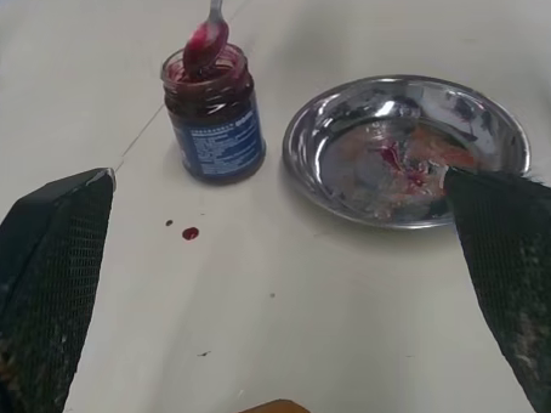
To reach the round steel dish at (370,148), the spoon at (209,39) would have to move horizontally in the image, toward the right.
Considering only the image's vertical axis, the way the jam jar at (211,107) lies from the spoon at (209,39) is down.
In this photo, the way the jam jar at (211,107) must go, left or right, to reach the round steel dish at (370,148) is right.
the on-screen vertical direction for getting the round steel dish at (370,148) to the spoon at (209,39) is up
